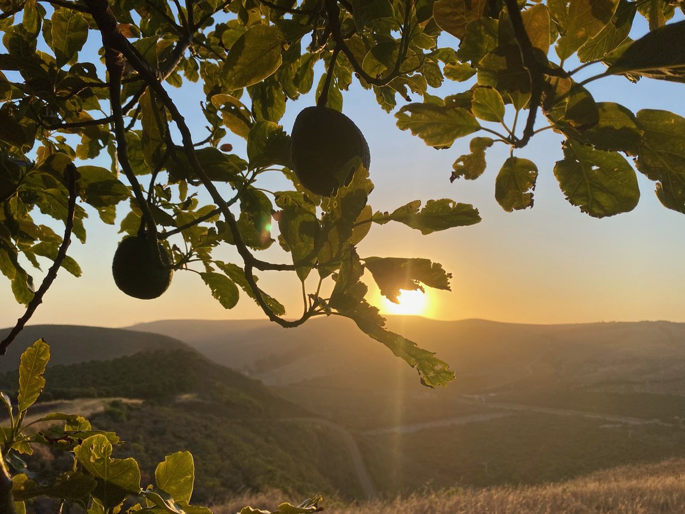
What is the longest dimension of the backlit leaf located at (431, 216)?
(A) 0.064 meters (B) 0.103 meters
-> B
The green leaf located at (342, 220), length end to end?
(A) 0.111 meters (B) 0.244 meters
-> A
Tell me how wide the green leaf located at (342, 220) is.
(A) 0.081 meters (B) 0.023 meters (C) 0.043 meters (D) 0.012 meters
-> C
Not the length, the width: how wide is the avocado located at (325, 148)?
(A) 0.166 meters (B) 0.086 meters (C) 0.045 meters (D) 0.319 meters
-> B
